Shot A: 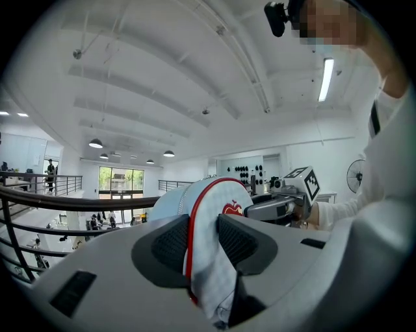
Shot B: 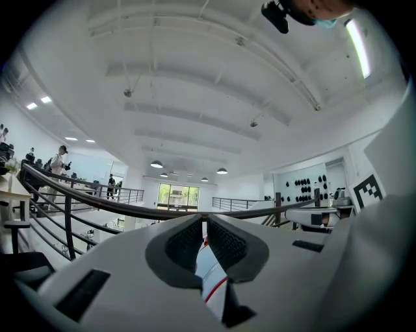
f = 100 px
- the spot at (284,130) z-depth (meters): 2.88
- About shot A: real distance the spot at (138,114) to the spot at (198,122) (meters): 2.28
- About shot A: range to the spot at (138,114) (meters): 2.93
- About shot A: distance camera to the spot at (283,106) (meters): 2.43
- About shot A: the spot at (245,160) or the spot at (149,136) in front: spot at (149,136)
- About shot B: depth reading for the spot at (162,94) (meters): 2.11
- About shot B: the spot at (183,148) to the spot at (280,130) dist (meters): 4.11
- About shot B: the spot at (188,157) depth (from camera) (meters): 5.07
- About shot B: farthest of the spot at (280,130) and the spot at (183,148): spot at (183,148)
